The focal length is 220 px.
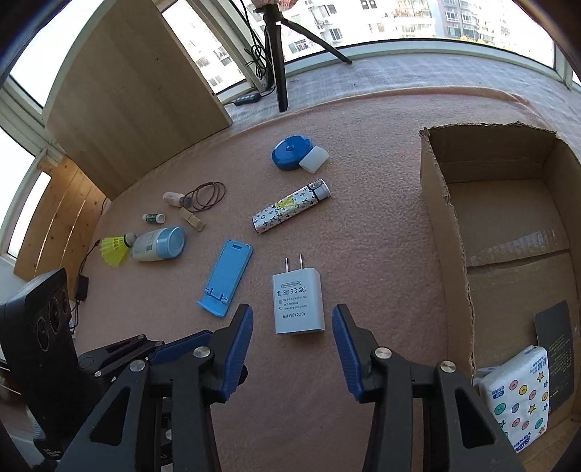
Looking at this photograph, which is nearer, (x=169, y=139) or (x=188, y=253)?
(x=188, y=253)

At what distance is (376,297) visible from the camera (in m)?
0.158

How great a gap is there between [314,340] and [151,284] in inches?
9.82

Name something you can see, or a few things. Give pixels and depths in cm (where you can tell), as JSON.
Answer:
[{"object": "cardboard box", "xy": [439, 217], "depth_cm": 12.1}, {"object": "yellow shuttlecock", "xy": [114, 249], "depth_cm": 32.4}, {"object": "wooden board", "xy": [134, 94], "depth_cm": 28.3}, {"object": "dark card", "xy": [555, 337]}, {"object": "white charger plug", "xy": [298, 301], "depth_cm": 15.8}, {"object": "tissue pack", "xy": [515, 391]}]

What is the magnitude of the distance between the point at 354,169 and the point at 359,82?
208 mm

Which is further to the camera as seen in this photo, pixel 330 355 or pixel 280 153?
pixel 280 153

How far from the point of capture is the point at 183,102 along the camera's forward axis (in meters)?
0.316

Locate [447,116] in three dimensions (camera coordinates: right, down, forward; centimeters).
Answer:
(19.0, -16.5, 18.4)

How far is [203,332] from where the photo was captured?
0.162 meters

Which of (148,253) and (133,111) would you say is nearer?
(148,253)

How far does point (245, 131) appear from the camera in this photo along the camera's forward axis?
0.319 metres

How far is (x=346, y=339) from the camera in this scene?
8.8cm

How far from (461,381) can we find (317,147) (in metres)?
0.235

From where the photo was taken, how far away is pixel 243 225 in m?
0.241

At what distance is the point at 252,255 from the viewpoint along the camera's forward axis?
0.220 m

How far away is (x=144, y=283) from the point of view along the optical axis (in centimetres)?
28.8

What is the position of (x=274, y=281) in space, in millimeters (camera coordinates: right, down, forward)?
(-13, 23, 173)

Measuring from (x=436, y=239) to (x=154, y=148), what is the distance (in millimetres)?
549
